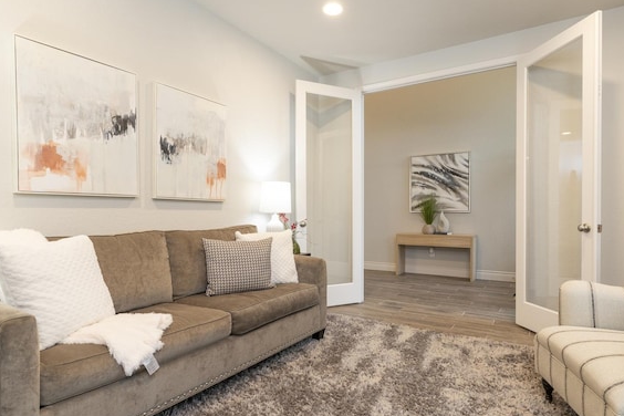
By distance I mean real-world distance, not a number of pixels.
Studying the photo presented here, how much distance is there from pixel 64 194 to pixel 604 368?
280 centimetres

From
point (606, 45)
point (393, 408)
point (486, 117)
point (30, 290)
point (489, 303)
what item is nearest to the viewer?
point (30, 290)

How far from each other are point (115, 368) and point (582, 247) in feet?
9.93

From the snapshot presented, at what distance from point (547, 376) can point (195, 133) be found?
286cm

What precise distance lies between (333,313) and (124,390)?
2.33m

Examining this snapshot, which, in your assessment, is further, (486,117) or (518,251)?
(486,117)

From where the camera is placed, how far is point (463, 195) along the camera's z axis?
5761 mm

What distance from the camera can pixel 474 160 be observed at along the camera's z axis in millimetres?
5692

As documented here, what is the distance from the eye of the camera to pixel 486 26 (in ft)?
11.3

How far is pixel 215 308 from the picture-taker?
2131 mm

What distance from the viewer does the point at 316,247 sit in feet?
13.4

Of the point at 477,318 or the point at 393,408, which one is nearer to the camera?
the point at 393,408

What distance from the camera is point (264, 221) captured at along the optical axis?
3903 millimetres

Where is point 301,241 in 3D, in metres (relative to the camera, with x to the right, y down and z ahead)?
(-0.11, 0.36, 3.92)

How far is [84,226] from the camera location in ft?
7.68

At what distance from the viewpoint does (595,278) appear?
8.38 feet

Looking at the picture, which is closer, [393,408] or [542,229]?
[393,408]

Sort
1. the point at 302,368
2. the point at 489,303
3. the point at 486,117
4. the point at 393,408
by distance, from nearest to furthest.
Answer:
the point at 393,408, the point at 302,368, the point at 489,303, the point at 486,117

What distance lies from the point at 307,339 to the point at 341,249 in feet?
4.75

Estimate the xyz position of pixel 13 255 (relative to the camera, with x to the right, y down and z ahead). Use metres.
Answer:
(-1.21, 0.19, 1.51)

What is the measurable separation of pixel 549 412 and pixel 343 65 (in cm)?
382

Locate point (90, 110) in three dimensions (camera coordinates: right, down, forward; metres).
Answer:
(-1.40, -0.62, 2.35)

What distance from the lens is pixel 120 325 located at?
1.64 meters
